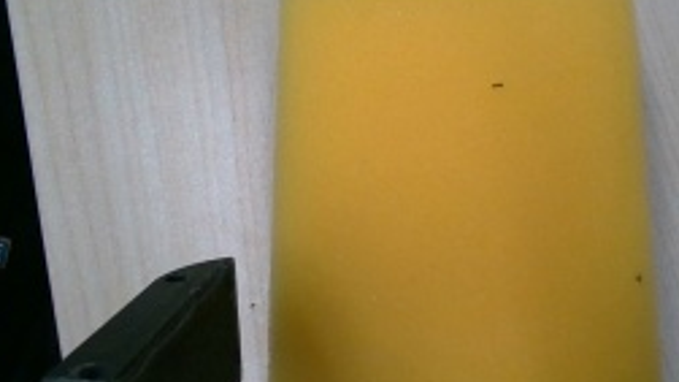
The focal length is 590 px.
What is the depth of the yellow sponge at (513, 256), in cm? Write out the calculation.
True span ~ 6.8 cm
Endpoints: (274, 256), (647, 256)
Span in the image = 647 - 274 = 373 px
Distance = focal length * true span / span in the image = 590 * 6.8 / 373 = 10.8 cm
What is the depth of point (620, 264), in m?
0.104
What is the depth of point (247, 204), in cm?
14.4
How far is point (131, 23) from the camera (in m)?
0.154
